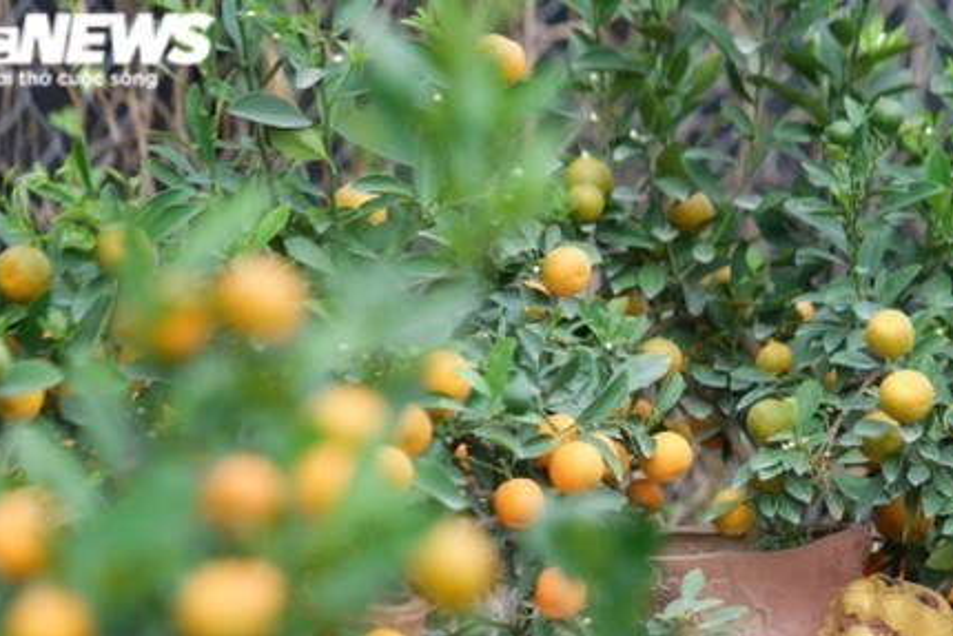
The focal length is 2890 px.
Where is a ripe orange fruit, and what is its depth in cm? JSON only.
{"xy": [231, 608], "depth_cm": 79.2}
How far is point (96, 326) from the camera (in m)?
1.11
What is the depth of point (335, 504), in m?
0.81
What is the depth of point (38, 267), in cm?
113.3
